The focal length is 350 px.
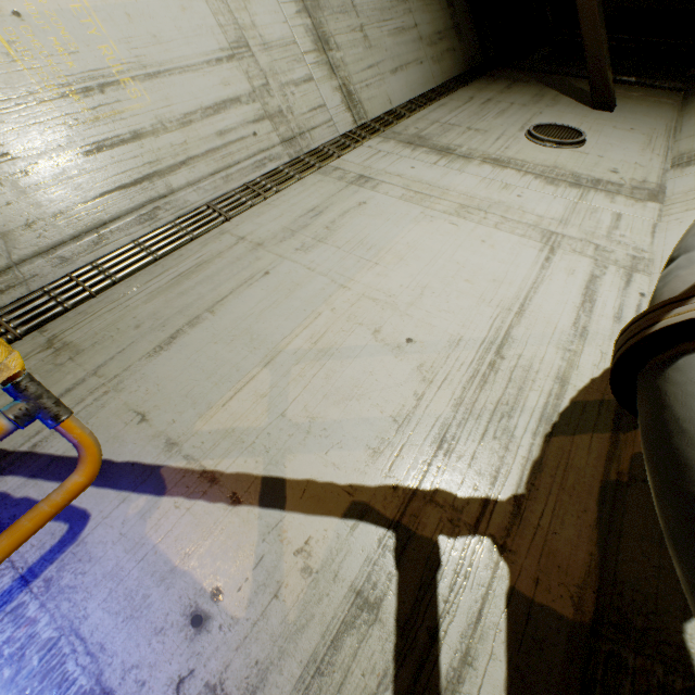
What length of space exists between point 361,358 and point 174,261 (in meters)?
2.01

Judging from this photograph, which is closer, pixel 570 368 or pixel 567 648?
pixel 567 648

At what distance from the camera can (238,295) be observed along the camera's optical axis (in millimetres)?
2838

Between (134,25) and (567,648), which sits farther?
(134,25)

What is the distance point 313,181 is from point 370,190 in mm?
722

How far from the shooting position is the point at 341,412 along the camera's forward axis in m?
2.14

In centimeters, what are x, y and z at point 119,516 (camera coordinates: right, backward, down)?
(-114, -174, 85)

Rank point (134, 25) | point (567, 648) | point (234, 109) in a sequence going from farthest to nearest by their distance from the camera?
point (234, 109) > point (134, 25) > point (567, 648)

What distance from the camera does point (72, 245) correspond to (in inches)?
116

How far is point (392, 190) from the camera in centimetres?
407

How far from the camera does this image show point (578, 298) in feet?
9.32

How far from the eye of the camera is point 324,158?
179 inches

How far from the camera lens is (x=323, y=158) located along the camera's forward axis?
4.54 meters

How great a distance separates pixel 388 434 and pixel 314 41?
18.0 ft

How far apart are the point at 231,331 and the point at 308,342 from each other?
588mm

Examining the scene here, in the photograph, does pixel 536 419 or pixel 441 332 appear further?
pixel 441 332

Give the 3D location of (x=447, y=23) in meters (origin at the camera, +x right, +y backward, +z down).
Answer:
(2.09, -7.22, -6.73)

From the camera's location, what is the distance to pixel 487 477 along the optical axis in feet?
6.17

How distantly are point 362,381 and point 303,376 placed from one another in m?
0.39

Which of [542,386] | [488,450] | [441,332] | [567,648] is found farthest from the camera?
[441,332]

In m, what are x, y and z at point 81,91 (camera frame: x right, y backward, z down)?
(-2.30, -3.01, -2.21)

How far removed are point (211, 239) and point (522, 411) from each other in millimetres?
3065

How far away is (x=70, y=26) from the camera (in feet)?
9.71
